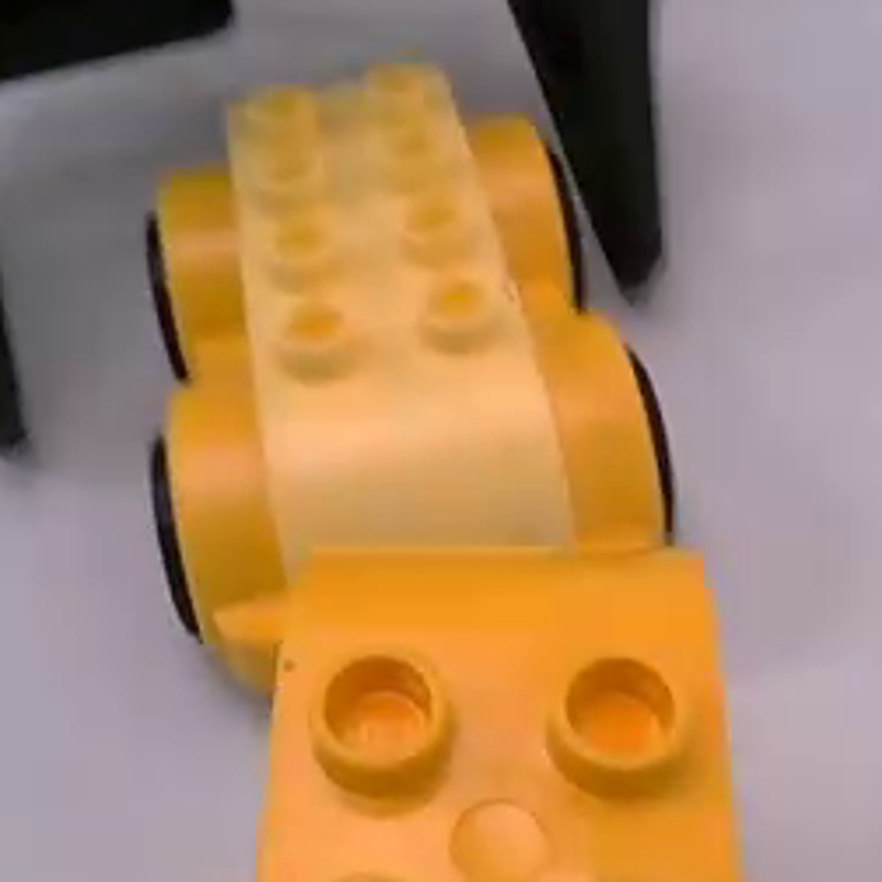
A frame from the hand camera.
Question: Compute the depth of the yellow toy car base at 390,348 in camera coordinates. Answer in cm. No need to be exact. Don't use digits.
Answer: sixteen centimetres

